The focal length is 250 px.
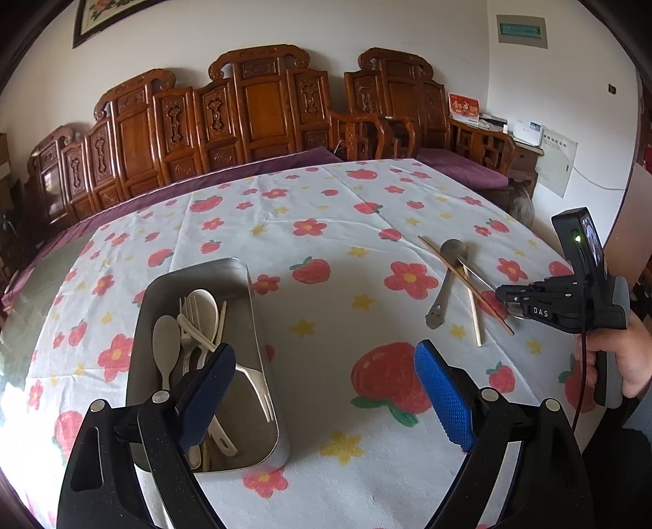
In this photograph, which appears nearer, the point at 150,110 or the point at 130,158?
the point at 150,110

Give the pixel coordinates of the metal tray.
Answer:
(253, 326)

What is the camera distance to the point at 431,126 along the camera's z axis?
1.27 m

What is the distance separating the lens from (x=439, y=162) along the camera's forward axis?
983 mm

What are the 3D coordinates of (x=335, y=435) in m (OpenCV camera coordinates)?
(0.008, 0.126, 0.172)

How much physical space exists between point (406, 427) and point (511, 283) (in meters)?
0.26

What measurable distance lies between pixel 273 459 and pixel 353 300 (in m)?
0.19

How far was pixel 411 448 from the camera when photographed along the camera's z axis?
0.16 meters

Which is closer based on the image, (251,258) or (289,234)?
(251,258)

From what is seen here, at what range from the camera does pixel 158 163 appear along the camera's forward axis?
3.193 feet

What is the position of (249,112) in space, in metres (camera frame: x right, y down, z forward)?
(-0.380, -0.821, 1.016)

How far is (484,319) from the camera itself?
9.79 inches

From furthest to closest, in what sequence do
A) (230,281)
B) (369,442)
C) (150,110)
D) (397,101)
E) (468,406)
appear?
(397,101) → (150,110) → (230,281) → (369,442) → (468,406)

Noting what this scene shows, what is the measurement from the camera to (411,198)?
48.3 centimetres

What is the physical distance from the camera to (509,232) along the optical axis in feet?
1.29

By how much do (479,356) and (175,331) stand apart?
0.32 meters

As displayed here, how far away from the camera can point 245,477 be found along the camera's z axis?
5.55 inches

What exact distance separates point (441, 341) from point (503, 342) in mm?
82
